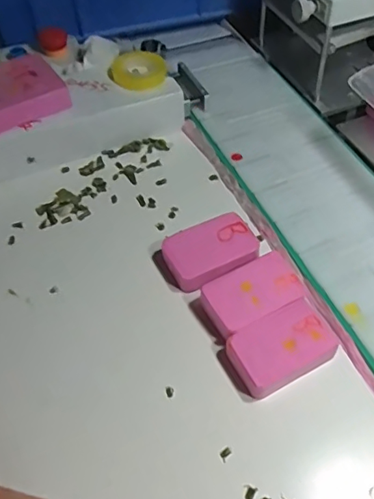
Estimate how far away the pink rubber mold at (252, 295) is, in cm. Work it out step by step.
Opposite edges: (208, 316), (293, 270)
Real size ≈ 7.4 cm
Size in the image = √((293 - 208)² + (316 - 270)²) = 97 px
Focal length ≈ 520 px
Depth = focal length · real size / size in the image = 520 · 7.4 / 97 = 39.7 cm
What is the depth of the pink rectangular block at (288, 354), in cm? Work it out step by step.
Opposite edges: (235, 373), (325, 321)
Real size ≈ 7.4 cm
Size in the image = √((325 - 235)² + (373 - 321)²) = 104 px
Depth = focal length · real size / size in the image = 520 · 7.4 / 104 = 37.0 cm
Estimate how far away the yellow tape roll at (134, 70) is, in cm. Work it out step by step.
Opposite edges: (108, 71), (167, 71)
Real size ≈ 5.8 cm
Size in the image = 167 - 108 = 59 px
Depth = focal length · real size / size in the image = 520 · 5.8 / 59 = 51.1 cm
